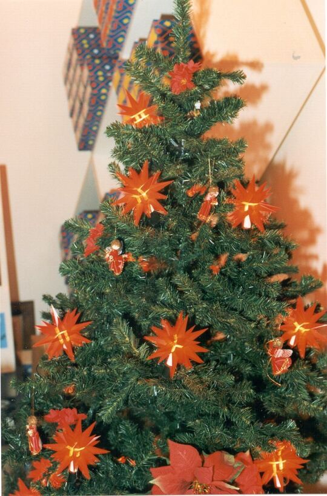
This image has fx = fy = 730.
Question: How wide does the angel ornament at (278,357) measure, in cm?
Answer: 4.6 cm

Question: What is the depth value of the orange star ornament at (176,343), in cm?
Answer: 135.8 cm

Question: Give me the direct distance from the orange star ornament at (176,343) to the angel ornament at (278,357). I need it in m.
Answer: 0.212 m

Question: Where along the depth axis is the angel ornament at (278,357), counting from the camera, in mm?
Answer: 1418 mm

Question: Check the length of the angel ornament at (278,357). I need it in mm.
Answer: 68 mm

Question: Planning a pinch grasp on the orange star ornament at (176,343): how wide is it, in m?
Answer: 0.115 m

